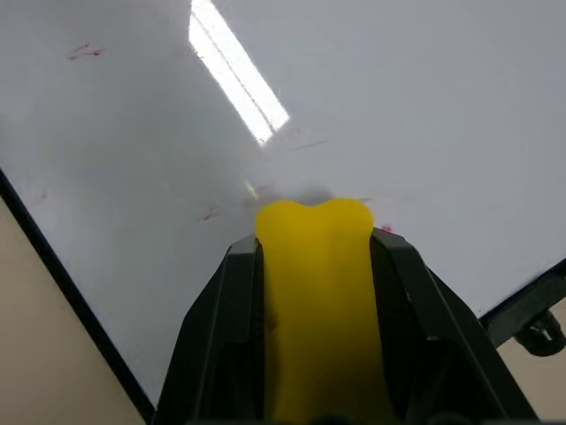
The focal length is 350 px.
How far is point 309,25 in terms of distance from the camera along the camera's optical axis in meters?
0.117

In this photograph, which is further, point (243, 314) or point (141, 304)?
point (141, 304)

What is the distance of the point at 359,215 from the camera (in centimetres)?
9.2

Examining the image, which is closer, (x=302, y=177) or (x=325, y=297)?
(x=325, y=297)

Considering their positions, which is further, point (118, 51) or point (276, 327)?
point (118, 51)

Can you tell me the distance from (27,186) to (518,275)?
160mm

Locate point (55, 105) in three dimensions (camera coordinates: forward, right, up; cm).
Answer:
(11.1, -7.2, 3.4)

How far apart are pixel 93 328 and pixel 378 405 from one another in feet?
0.275

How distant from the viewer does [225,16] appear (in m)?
0.115

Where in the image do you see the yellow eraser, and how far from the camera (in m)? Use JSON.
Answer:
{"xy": [317, 293], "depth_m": 0.083}

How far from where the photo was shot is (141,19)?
114 mm

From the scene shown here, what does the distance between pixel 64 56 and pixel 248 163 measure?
0.227ft

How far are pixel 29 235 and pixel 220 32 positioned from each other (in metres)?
0.090

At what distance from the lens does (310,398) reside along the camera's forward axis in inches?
2.91

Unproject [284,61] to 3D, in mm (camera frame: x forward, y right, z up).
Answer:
(116, 2, 50)

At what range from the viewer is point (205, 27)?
0.378ft

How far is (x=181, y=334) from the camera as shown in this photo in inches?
2.54

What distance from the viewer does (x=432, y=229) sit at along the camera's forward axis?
11.5 centimetres
